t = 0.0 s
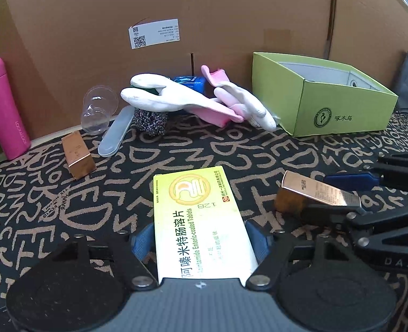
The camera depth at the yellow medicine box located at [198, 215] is 14 centimetres.
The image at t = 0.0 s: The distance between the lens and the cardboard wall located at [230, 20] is 28 centimetres.
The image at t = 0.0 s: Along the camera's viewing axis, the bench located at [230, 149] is 24 centimetres out.
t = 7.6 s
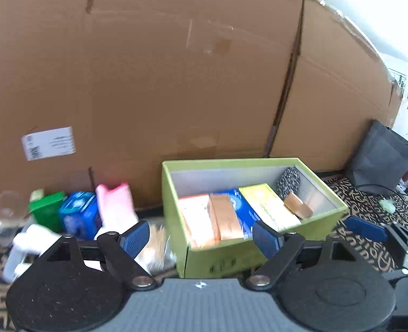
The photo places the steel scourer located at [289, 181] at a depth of 38 centimetres.
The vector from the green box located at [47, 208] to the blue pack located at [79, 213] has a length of 6 centimetres.
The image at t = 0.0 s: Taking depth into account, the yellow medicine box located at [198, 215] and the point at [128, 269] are 8 centimetres apart.
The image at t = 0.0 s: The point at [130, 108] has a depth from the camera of 32 centimetres.
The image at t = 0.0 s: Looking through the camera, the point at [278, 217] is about 17 centimetres away.
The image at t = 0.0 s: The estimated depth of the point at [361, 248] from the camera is 8 centimetres.
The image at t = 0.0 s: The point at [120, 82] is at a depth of 30 centimetres.
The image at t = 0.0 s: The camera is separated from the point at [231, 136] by 26 centimetres.
